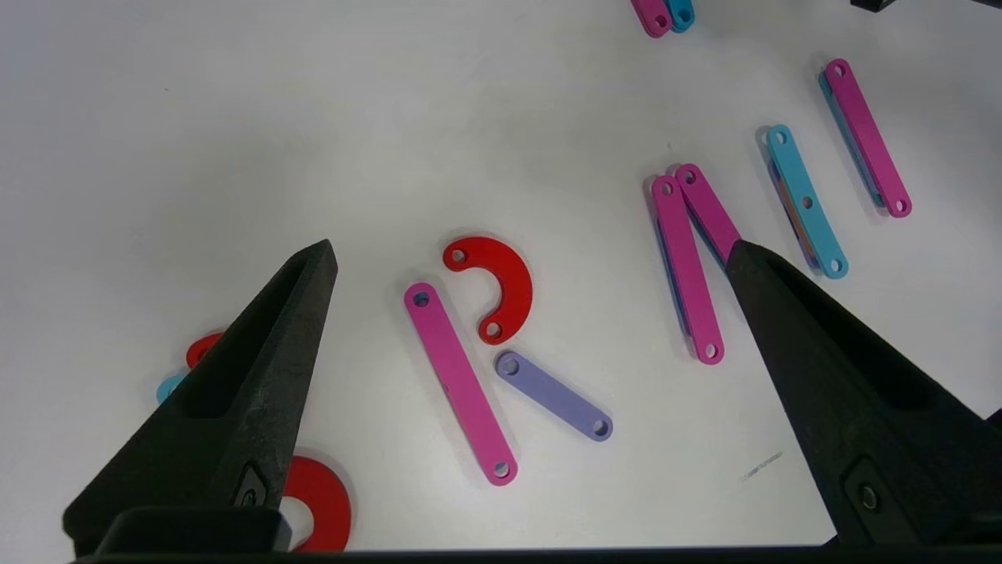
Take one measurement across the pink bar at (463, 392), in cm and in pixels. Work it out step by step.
True size ≈ 13.1 cm
Endpoints: (413, 285), (506, 482)
Size in the image = sqrt((506 - 413)^2 + (482 - 285)^2) = 218 px
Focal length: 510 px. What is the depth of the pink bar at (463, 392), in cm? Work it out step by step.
Distance = focal length * true size / size in the image = 510 * 13.1 / 218 = 30.6 cm
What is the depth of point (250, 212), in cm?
29.2
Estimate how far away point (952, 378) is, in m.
0.391
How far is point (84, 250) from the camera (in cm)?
27.3
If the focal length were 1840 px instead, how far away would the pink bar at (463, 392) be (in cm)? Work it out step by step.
Distance = focal length * true size / size in the image = 1840 * 13.1 / 218 = 110.6 cm
